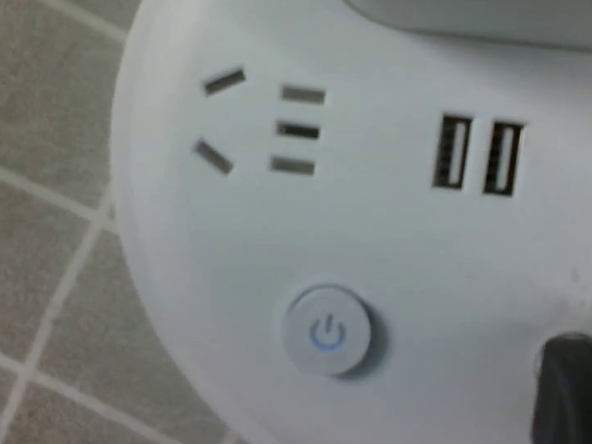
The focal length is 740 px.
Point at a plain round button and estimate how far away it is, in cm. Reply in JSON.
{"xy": [326, 327], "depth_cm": 13.5}
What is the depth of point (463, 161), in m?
0.133
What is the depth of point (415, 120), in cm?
13.4
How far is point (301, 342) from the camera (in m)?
0.135
